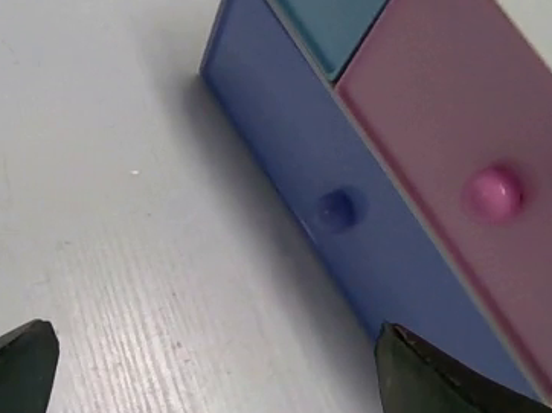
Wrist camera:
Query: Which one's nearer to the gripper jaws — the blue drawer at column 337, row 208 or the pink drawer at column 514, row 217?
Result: the pink drawer
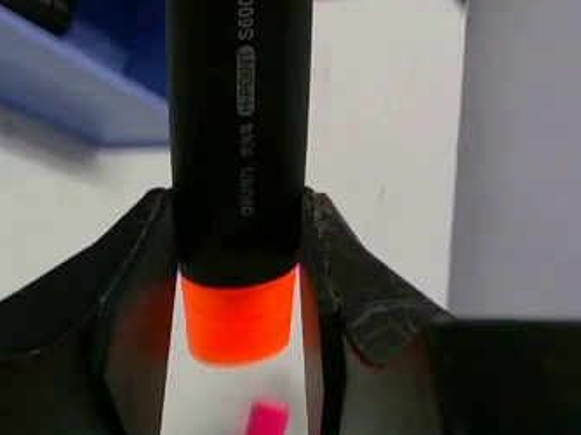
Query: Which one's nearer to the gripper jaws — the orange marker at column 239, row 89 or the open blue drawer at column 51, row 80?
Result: the orange marker
